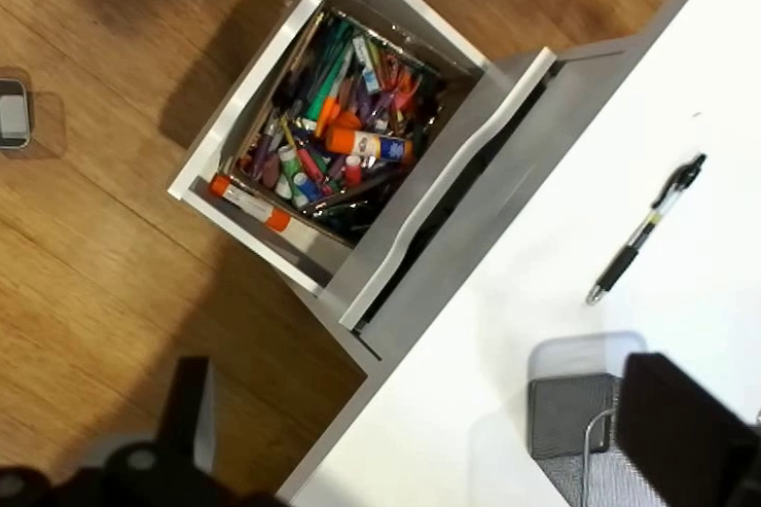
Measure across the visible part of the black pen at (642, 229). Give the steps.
True size ≈ 14.1 cm
Endpoints: (587, 303), (699, 155)
Size in the image = √((699 - 587)² + (303 - 155)²) = 186 px
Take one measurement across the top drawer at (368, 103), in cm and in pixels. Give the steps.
True size ≈ 31.6 cm
Endpoints: (255, 252), (436, 14)
Size in the image = √((436 - 255)² + (252 - 14)²) = 299 px
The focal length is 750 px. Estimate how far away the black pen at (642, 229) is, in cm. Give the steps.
Distance from the camera = focal length × true size / size in the image = 750 × 14.1 / 186 = 56.9 cm
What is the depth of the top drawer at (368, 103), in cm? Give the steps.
Distance from the camera = focal length × true size / size in the image = 750 × 31.6 / 299 = 79.3 cm
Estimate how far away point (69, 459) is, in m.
1.324
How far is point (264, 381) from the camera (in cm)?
133.8
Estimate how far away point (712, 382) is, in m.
0.631
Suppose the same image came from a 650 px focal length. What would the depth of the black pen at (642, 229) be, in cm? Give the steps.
Distance from the camera = focal length × true size / size in the image = 650 × 14.1 / 186 = 49.3 cm
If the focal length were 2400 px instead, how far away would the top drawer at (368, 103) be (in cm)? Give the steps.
Distance from the camera = focal length × true size / size in the image = 2400 × 31.6 / 299 = 253.6 cm
